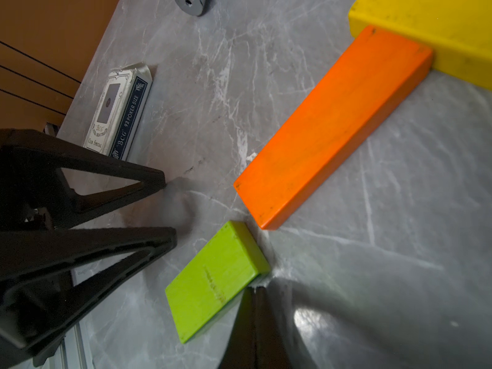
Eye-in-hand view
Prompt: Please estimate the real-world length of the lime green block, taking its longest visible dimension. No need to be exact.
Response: 6 cm

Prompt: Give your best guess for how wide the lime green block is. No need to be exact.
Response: 3 cm

